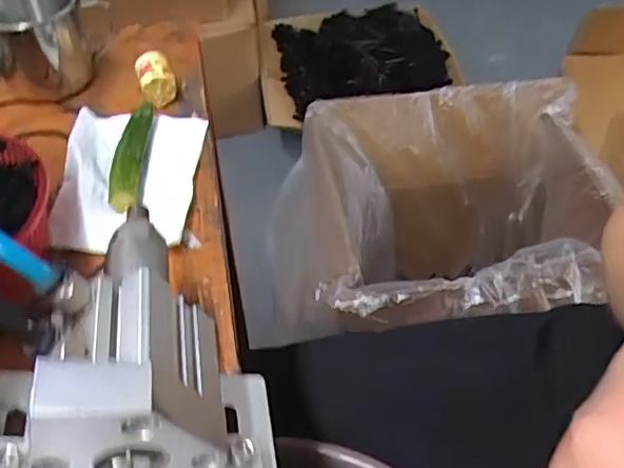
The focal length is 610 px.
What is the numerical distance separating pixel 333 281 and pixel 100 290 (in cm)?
50.0

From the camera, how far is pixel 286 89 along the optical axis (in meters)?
1.431

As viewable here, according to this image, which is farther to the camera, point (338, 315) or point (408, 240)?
point (408, 240)

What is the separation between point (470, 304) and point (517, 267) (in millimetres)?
76

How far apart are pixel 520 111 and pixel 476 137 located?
0.077 m

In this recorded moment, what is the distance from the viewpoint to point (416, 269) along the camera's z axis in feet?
3.913

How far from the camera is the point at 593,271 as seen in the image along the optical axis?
700 millimetres

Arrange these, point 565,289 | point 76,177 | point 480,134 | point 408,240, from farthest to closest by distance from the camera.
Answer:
point 408,240 → point 480,134 → point 565,289 → point 76,177

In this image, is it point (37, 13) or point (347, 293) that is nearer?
point (37, 13)

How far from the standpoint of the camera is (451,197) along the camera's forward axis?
3.590 feet

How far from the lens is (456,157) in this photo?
989 mm

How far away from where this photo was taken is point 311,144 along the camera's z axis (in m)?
0.916

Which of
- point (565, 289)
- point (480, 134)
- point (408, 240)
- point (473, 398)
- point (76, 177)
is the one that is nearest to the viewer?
point (76, 177)

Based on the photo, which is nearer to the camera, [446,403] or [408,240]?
[446,403]

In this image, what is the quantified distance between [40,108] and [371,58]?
1.057m

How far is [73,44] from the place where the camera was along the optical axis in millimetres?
477

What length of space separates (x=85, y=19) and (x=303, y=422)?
36.0cm

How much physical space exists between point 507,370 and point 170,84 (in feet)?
1.088

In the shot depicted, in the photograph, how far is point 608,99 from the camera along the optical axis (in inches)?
49.52

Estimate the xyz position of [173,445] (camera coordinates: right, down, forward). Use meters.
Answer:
(-0.049, 0.075, 0.217)

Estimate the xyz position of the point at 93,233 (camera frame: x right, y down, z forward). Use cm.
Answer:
(-13.6, 0.0, 37.9)

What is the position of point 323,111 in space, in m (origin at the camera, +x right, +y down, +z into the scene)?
(0.016, -0.182, 0.907)

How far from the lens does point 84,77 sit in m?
0.503
